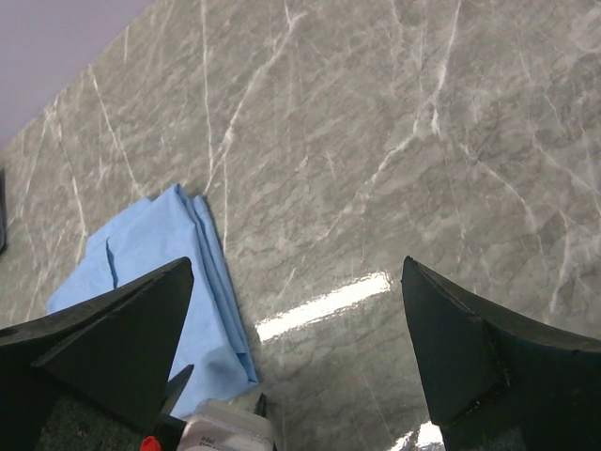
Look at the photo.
the blue cloth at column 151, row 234 lateral side vs the fingertips ... left
gripper advance needed to reach the blue cloth (cm) ... 16.2
